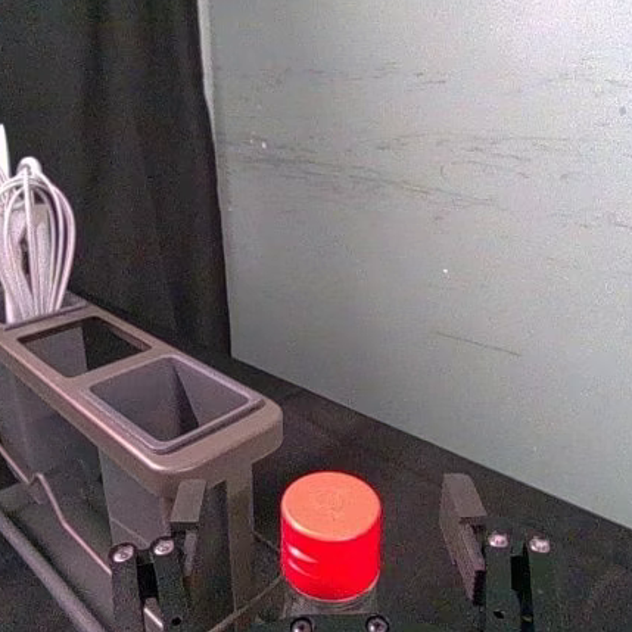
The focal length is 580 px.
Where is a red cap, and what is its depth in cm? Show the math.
Position in the image: (332, 535)
Edges: (280, 536), (382, 536)
Size in pixels = 382 - 280 = 102 px
Physical size ~ 2.9 cm
Depth = focal length * physical size / size in pixels = 580 * 2.9 / 102 = 16.5 cm
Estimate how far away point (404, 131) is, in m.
0.741
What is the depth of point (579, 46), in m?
0.584
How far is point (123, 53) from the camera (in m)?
0.887
